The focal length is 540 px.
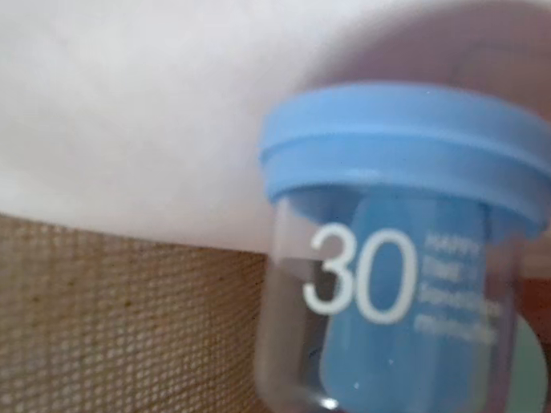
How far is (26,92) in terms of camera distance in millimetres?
63

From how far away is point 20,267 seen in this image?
0.104m

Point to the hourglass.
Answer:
(388,307)

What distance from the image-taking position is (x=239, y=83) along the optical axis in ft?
0.206

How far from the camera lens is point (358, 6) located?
0.171 ft

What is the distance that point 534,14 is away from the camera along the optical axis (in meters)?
0.048

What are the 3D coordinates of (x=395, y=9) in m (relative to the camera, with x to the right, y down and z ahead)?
(0.011, -0.017, 0.052)

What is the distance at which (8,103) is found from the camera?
0.224ft

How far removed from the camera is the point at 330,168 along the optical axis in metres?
0.058

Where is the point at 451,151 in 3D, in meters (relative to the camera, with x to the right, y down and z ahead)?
(0.018, -0.005, 0.055)

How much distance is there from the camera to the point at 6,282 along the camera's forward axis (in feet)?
0.333
